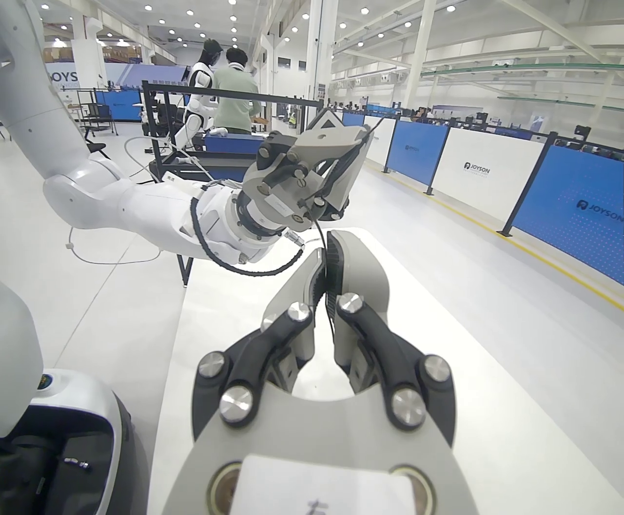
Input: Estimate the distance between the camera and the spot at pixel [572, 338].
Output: 1.54 metres
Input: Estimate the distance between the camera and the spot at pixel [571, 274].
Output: 2.23 metres
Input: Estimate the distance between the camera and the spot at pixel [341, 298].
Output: 0.09 metres
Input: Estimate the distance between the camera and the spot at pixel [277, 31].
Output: 5.58 metres
